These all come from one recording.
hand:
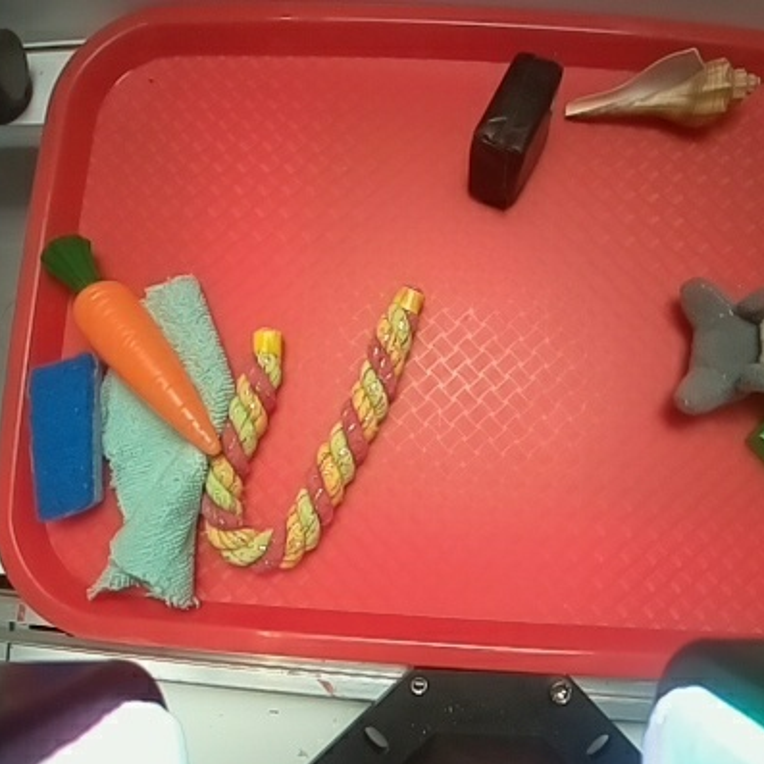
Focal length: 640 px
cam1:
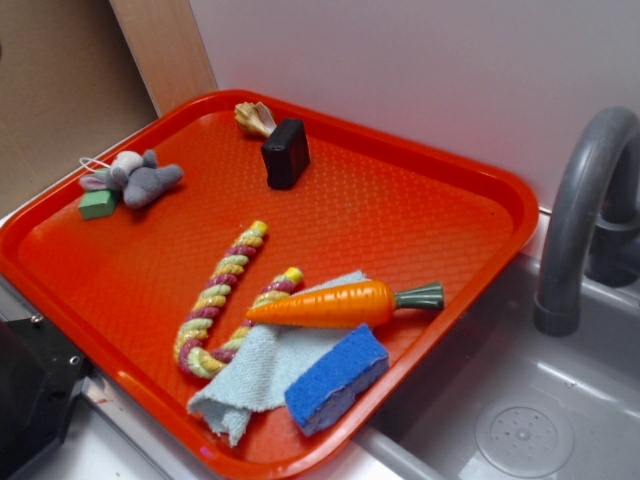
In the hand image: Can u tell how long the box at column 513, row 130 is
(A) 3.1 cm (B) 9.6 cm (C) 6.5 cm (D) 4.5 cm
C
